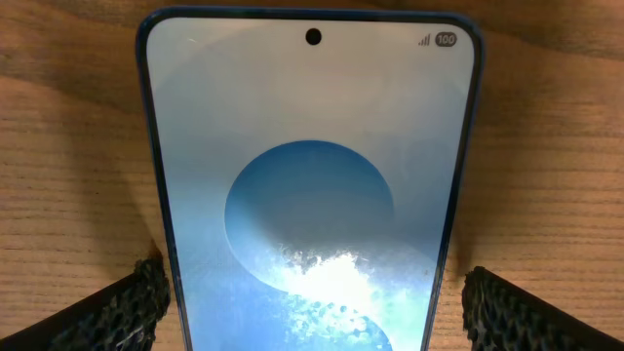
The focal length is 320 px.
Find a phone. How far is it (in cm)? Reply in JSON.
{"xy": [310, 101], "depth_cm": 7.9}
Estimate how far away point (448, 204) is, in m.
0.091
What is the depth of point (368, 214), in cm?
8.9
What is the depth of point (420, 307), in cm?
10.3
